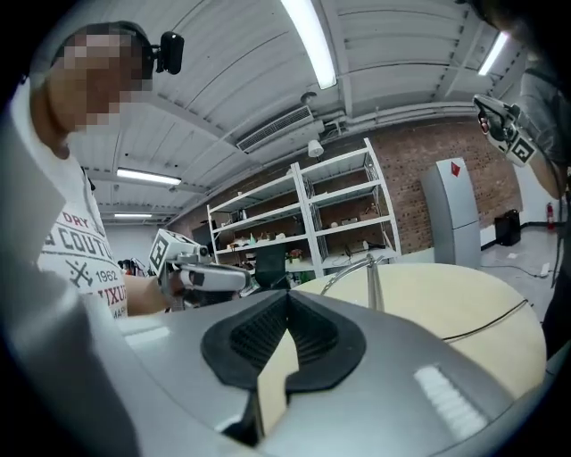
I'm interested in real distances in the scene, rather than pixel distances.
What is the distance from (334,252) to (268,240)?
3.554 feet

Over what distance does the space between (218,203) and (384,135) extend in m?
3.863

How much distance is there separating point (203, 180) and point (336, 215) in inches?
125.94

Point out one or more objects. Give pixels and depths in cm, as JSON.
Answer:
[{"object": "lamp", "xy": [374, 286], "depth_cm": 22.1}]

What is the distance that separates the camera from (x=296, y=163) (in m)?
1.682

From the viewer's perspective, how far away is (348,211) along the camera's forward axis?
2.011 m

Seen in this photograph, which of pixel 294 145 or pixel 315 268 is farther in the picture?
pixel 294 145

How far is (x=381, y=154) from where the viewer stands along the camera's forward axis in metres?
1.755

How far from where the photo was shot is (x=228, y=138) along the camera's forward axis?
5.886 ft

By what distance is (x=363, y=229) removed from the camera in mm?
1937

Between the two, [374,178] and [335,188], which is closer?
[374,178]

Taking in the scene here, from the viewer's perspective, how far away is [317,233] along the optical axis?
1.612 m

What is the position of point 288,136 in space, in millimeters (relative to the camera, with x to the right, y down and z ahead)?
(-10, -1331, 1797)

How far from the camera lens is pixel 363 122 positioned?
157.1cm

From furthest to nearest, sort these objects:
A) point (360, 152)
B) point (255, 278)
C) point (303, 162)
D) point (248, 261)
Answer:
point (248, 261) → point (303, 162) → point (255, 278) → point (360, 152)

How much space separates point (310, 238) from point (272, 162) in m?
1.635

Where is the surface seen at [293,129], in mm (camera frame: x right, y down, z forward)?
(69, -1402, 1737)

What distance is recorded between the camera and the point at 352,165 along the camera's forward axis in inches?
68.50
